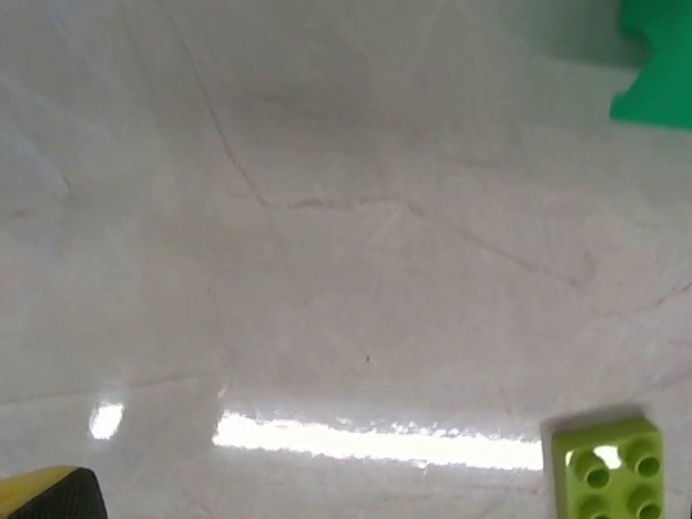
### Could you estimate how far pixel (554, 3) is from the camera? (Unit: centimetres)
Around 15.4 cm.

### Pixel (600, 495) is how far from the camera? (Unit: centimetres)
Around 17.5 cm.

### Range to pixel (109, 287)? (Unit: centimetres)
Around 16.0 cm.

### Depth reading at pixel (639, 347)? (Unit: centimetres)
Around 17.6 cm.

